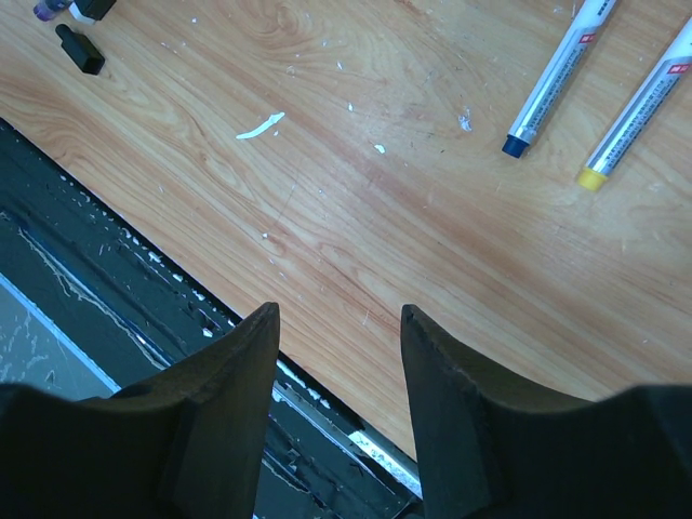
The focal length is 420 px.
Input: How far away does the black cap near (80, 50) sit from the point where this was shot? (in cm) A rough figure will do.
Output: 26 centimeters
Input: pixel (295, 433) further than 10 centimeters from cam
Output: yes
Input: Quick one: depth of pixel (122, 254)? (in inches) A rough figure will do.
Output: 12 inches
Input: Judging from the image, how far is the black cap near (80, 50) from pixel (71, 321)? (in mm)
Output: 201 millimeters
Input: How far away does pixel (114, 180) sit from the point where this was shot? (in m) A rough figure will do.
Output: 0.29 meters
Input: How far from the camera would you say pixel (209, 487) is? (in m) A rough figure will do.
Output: 0.07 meters
